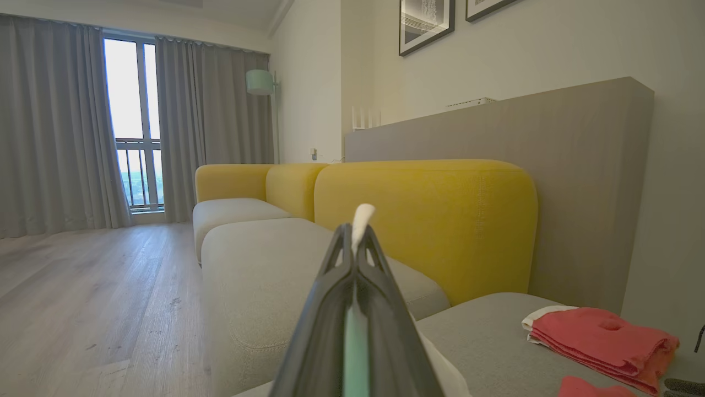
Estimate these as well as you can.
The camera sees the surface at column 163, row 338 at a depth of 0.99 m.
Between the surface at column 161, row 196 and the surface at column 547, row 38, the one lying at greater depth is the surface at column 161, row 196.
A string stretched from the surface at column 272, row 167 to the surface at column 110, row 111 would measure 1.87 m.
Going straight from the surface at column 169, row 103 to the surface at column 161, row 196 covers 1.06 m.
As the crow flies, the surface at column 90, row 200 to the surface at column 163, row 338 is 2.67 m.
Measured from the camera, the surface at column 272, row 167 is 2.61 m away.
